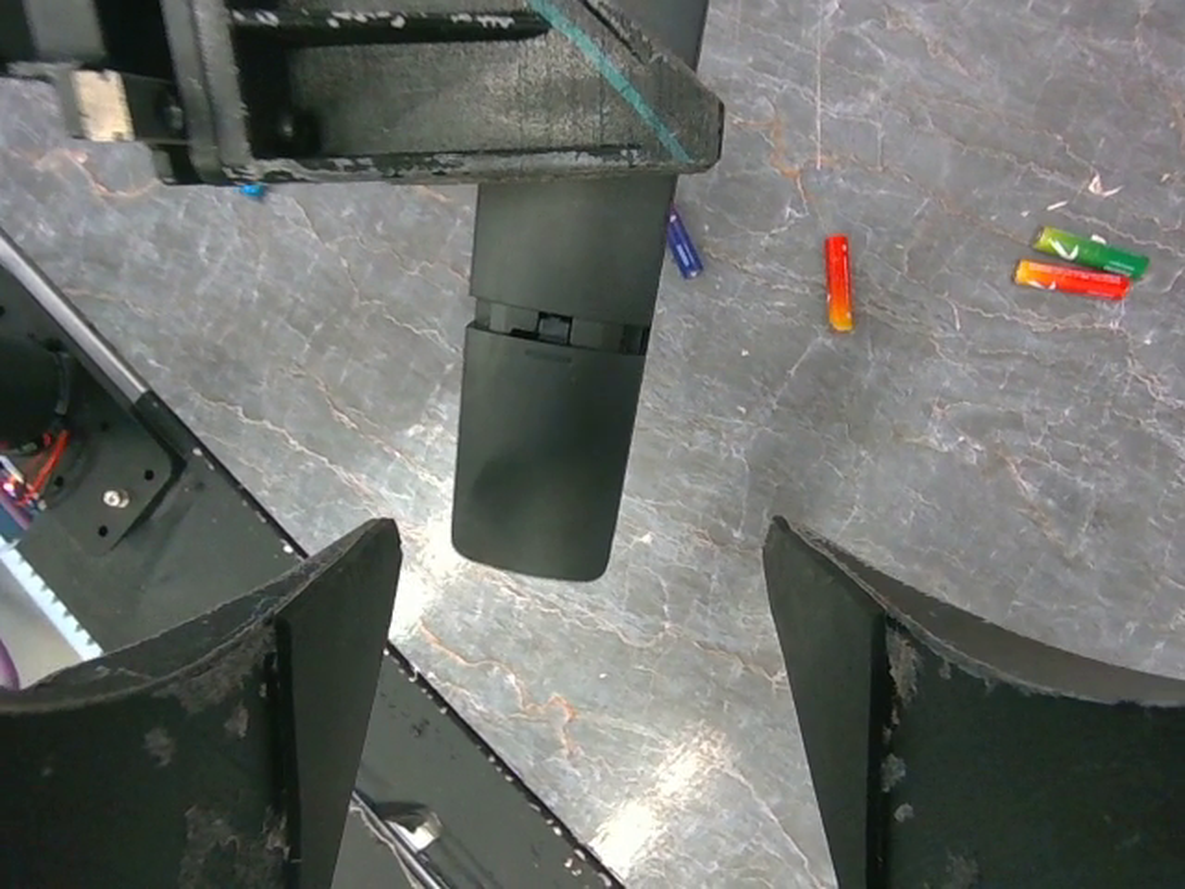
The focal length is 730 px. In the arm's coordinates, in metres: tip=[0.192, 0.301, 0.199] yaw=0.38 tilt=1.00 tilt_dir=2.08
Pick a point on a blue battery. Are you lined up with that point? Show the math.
Blue battery: pixel (689, 267)
Going straight down, the gripper lands at: (591, 533)
Gap right in the image ≈ 0.016 m
Gap up in the image ≈ 0.120 m
Image right, in the arm's axes = (cos(yaw), sin(yaw)) = (cos(0.38), sin(0.38)) = (0.929, 0.371)
Image up, in the arm's axes = (-sin(yaw), cos(yaw)) = (-0.371, 0.929)
Move = gap right * image right + gap up * image up = 0.016 * (0.929, 0.371) + 0.120 * (-0.371, 0.929) = (-0.030, 0.117) m
New position = tip + move = (0.192, 0.301) + (-0.030, 0.117) = (0.162, 0.418) m
Distance to move = sqrt((-0.030)^2 + 0.117^2) = 0.121 m
Lined up (within 0.02 m)? 0.121 >= 0.02, so no
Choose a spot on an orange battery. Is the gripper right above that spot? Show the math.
Orange battery: pixel (837, 245)
Going straight down, the gripper lands at: (591, 533)
Gap right in the image ≈ 0.081 m
Gap up in the image ≈ 0.125 m
Image right, in the arm's axes = (cos(yaw), sin(yaw)) = (cos(0.38), sin(0.38)) = (0.929, 0.371)
Image up, in the arm's axes = (-sin(yaw), cos(yaw)) = (-0.371, 0.929)
Move = gap right * image right + gap up * image up = 0.081 * (0.929, 0.371) + 0.125 * (-0.371, 0.929) = (0.029, 0.146) m
New position = tip + move = (0.192, 0.301) + (0.029, 0.146) = (0.221, 0.447) m
Distance to move = sqrt(0.029^2 + 0.146^2) = 0.149 m
Lined up (within 0.02 m)? 0.149 >= 0.02, so no
